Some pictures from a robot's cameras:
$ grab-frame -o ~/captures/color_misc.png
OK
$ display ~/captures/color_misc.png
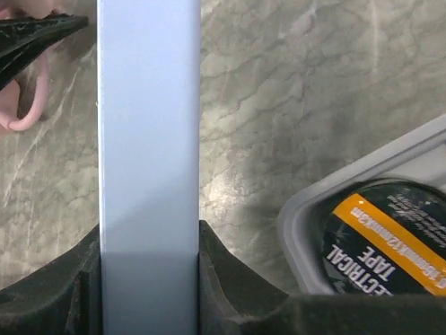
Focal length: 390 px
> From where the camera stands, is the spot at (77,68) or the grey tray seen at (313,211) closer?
grey tray seen at (313,211)
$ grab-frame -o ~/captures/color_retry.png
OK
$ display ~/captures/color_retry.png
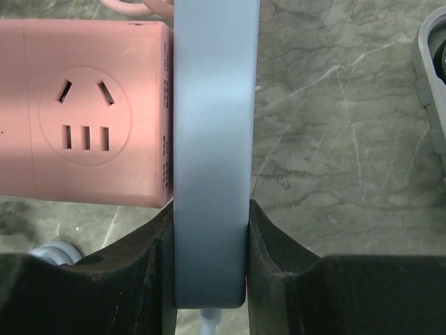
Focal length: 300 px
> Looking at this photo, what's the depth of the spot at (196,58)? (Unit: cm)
9.9
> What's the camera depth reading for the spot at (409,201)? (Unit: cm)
16.3
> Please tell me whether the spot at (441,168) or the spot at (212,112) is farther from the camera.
spot at (441,168)
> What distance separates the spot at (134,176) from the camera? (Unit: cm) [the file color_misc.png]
10.0
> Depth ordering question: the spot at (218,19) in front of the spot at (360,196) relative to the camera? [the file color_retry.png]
Yes.
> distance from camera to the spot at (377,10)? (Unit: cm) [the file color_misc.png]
14.8
